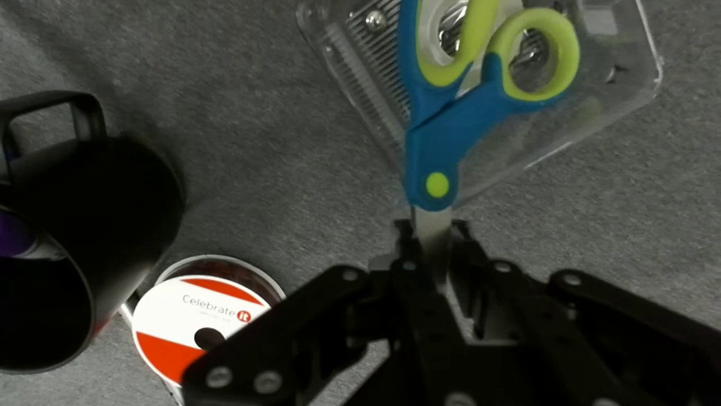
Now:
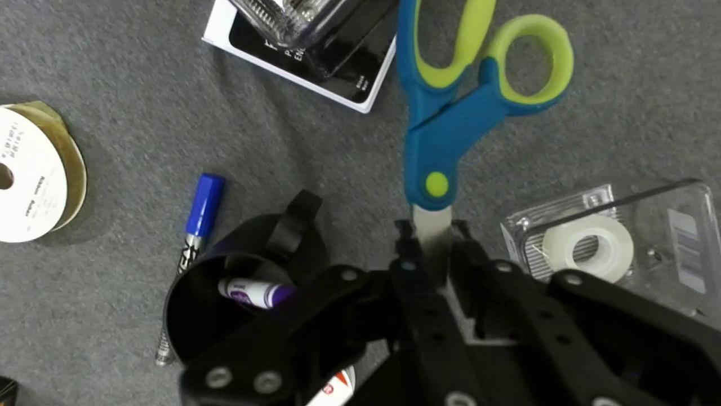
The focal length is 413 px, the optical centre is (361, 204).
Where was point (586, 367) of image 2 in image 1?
on the gripper
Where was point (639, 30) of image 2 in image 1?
out of view
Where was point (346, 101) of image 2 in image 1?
out of view
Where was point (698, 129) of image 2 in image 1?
out of view
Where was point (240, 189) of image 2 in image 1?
[28, 130]
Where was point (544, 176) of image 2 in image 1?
out of view
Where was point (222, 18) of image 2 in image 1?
out of view
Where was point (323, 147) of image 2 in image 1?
[84, 29]
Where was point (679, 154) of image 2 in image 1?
out of view
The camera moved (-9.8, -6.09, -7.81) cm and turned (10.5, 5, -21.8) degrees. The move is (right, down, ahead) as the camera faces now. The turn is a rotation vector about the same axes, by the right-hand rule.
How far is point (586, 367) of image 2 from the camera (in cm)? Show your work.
In image 1: it moves with the camera, so can't triangulate
Depth by eye ≈ 7.8 cm
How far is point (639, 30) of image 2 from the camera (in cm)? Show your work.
In image 1: out of view, so can't triangulate
Depth by eye ≈ 27.4 cm
